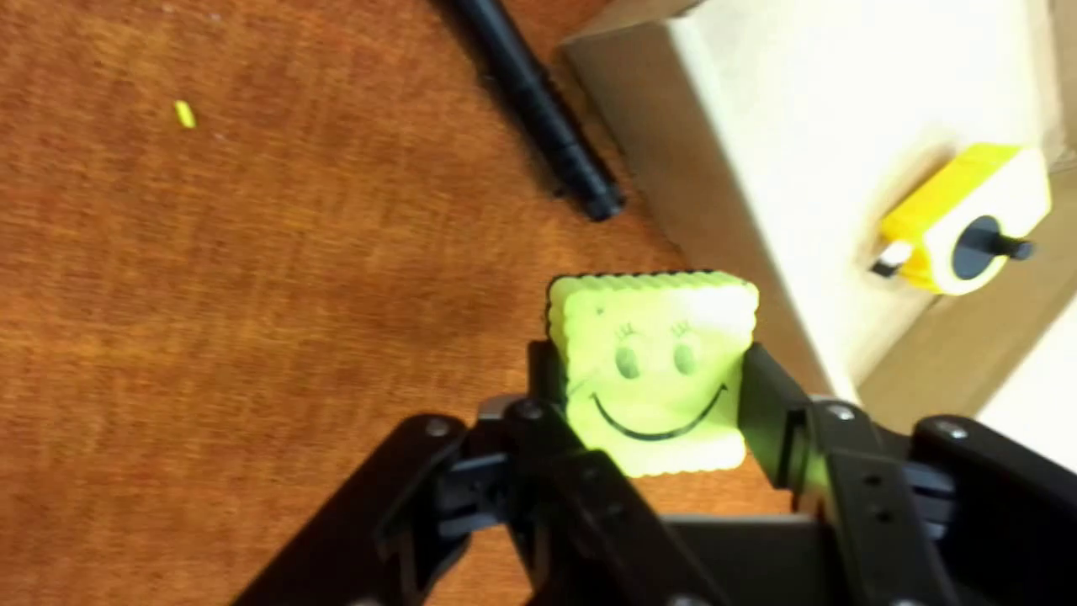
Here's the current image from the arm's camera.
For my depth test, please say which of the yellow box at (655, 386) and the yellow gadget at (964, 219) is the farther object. yellow gadget
